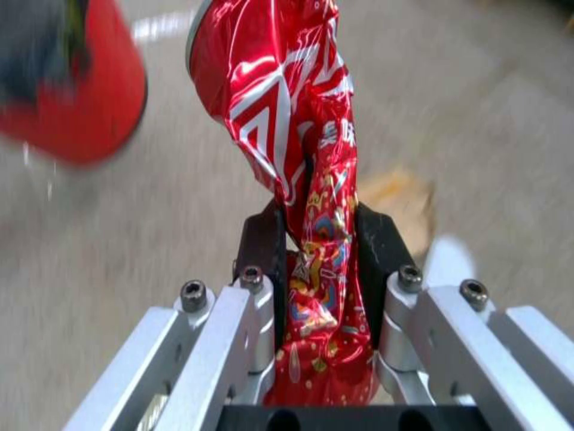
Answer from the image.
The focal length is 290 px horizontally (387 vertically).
From the camera, how far is the point at (507, 226)? A rough figure will do. 61 centimeters.
Next: the point at (347, 47) or the point at (101, 308), which is closer to the camera? The point at (101, 308).
Find the distance between the point at (134, 304) and the camera. A rough figure will do. 41 centimeters.
Find the distance between the point at (28, 320) and the camera. A rough figure will do. 38 centimeters.
Q: distance between the point at (101, 308) and the point at (28, 320)? A rough figure will do. 8 centimeters.
